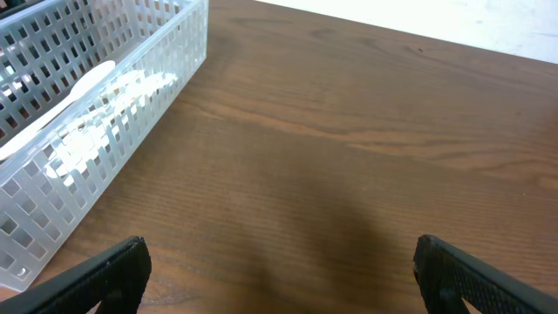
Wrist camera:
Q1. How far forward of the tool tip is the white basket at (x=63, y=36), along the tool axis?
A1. 24.7 cm

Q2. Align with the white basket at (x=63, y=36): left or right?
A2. left

